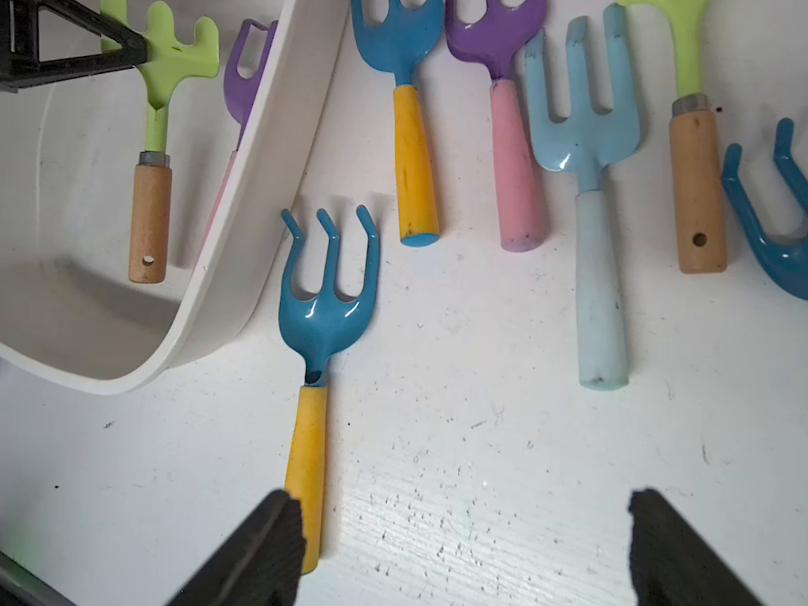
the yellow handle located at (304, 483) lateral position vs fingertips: left by 3.7 inches
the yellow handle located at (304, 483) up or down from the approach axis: down
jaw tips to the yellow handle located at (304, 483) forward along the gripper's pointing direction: 5.3 inches
